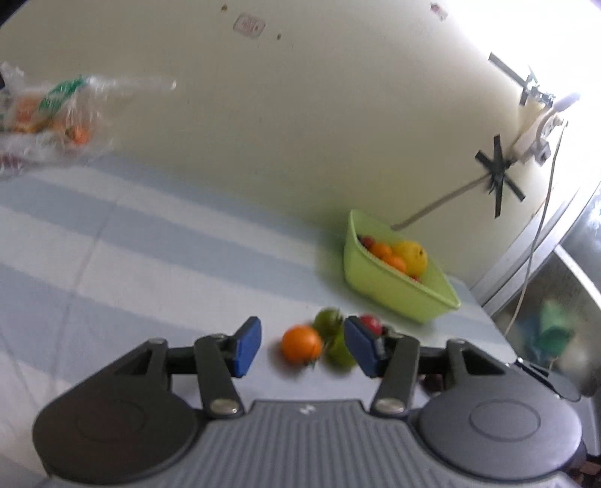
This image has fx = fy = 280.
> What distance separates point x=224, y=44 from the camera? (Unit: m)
0.25
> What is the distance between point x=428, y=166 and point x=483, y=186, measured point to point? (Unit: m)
0.16
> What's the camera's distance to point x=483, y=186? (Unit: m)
0.46
